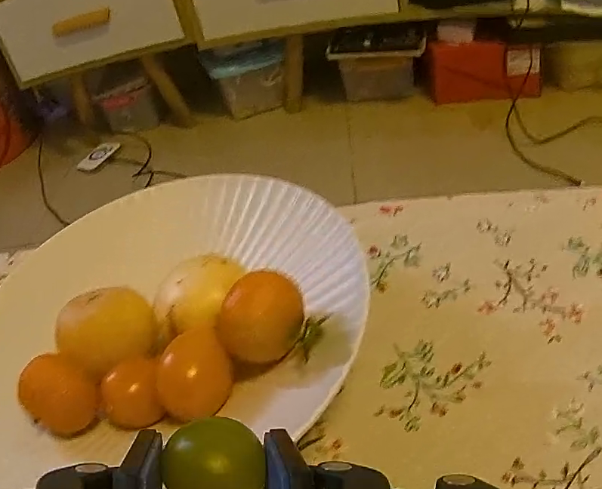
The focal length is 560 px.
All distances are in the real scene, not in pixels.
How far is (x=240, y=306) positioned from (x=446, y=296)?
0.12 m

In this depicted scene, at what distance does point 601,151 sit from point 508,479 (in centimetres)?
86.1

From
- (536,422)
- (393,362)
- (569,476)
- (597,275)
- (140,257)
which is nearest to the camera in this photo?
(569,476)

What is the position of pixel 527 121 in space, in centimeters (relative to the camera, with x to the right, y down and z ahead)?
(42.3, -23.5, 96.9)

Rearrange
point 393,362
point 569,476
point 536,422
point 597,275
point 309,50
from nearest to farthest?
point 569,476
point 536,422
point 393,362
point 597,275
point 309,50

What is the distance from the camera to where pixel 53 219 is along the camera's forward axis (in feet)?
3.23

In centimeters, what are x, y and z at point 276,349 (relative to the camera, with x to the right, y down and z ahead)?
(-0.9, 4.0, 21.6)

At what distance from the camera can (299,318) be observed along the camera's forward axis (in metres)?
0.22

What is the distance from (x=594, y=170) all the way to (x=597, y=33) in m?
0.31

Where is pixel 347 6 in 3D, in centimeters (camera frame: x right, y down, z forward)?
(9.3, -42.4, 93.9)

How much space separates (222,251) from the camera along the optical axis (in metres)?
0.30

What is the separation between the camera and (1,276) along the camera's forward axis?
340mm

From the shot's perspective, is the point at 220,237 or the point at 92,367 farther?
the point at 220,237

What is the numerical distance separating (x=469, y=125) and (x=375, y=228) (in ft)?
2.46

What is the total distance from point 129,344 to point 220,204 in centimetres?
9.9

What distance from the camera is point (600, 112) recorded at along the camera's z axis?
971 millimetres

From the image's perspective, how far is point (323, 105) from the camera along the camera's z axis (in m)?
1.12

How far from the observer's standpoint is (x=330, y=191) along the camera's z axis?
905mm

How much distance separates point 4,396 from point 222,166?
0.80 m

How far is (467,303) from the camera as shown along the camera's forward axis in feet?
0.89

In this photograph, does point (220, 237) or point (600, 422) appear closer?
point (600, 422)

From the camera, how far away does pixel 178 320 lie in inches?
9.41

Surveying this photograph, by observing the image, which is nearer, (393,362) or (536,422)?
(536,422)
